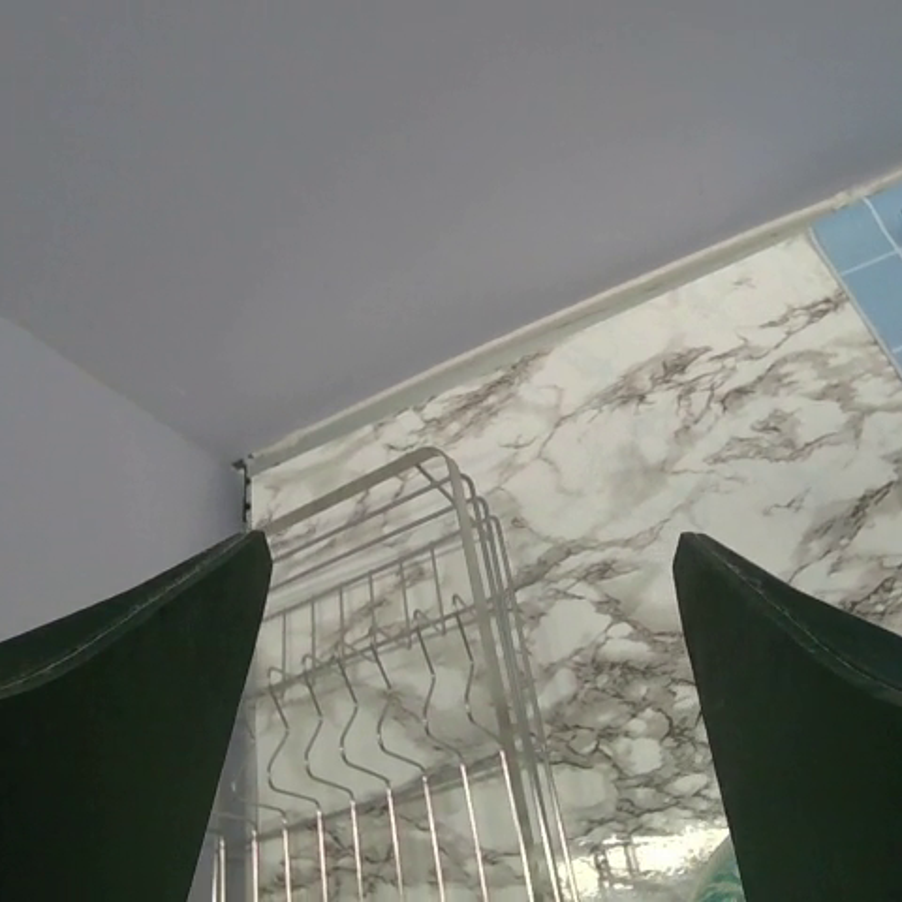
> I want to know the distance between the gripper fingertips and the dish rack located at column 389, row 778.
42.8 cm.
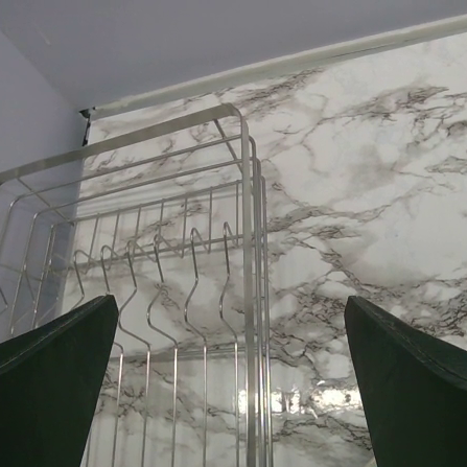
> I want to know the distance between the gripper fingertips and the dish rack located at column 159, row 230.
31.6 cm.
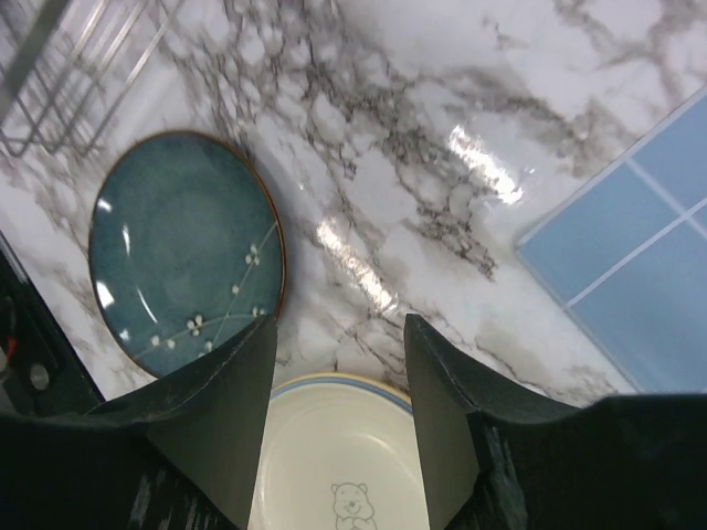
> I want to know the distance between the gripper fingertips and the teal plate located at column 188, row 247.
26.8 cm.
